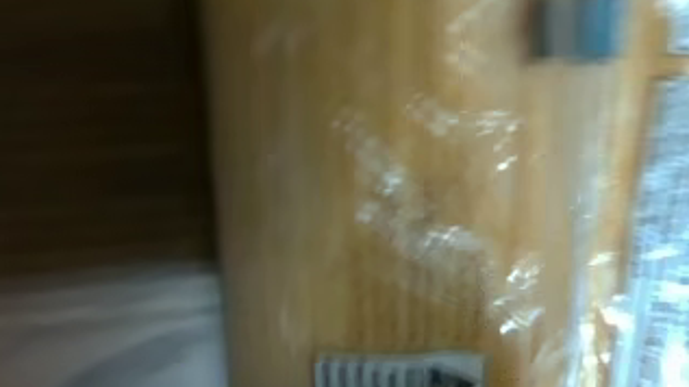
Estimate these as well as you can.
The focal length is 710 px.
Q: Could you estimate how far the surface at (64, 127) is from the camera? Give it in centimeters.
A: It's about 10.3 centimeters away.
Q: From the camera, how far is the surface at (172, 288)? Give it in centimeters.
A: Close to 11.4 centimeters.
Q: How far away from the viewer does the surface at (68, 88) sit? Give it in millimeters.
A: Approximately 102 millimeters.
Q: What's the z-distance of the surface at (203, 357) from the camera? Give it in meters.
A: Somewhere near 0.118 meters.
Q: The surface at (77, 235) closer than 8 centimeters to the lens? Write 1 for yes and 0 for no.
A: 0
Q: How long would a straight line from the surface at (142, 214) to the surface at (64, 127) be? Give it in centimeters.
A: I'd say 1.6 centimeters.
